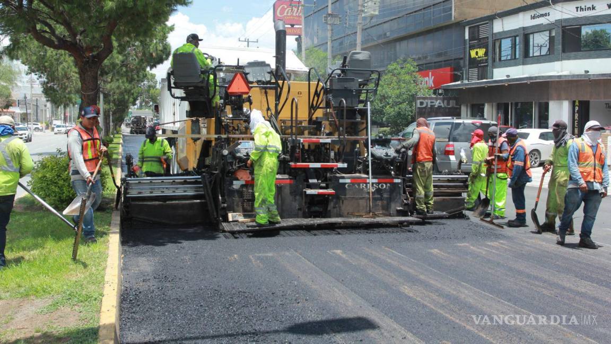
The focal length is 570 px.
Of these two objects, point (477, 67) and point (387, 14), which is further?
point (387, 14)

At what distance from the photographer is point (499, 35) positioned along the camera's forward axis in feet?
102

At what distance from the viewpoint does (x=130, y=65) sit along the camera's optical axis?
25.7 meters

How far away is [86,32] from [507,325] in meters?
7.91

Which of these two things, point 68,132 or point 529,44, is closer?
point 68,132

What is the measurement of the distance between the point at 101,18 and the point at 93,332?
631 cm

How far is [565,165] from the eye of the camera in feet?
27.1

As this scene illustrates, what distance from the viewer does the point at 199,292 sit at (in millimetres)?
5395

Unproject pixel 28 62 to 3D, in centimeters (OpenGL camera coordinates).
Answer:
(-1139, 448, -2338)

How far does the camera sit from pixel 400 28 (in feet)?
137

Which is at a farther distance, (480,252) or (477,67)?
(477,67)

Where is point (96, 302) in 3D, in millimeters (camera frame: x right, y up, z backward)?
(-1761, -1096, -4785)

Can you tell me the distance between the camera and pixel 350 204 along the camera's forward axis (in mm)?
8672

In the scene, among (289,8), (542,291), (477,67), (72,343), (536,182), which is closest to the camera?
(72,343)

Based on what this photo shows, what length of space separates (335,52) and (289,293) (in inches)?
1904

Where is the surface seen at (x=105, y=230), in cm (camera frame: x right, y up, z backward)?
(-266, -78, -754)

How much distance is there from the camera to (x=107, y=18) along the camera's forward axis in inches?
356

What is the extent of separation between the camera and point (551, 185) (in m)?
8.55

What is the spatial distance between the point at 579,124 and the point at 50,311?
89.1 ft

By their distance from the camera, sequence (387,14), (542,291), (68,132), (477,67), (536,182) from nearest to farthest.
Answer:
(542,291) → (68,132) → (536,182) → (477,67) → (387,14)

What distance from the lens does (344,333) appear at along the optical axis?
4465 millimetres

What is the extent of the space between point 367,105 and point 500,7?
107ft

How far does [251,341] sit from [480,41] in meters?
31.3
